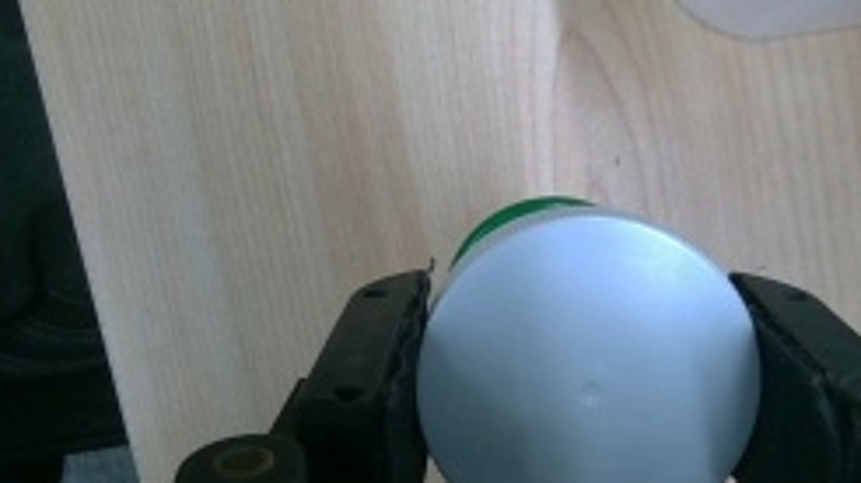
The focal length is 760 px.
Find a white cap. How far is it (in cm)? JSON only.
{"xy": [589, 344], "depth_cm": 8.3}
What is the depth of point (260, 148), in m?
0.195
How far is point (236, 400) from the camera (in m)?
0.202
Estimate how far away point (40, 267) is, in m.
0.287
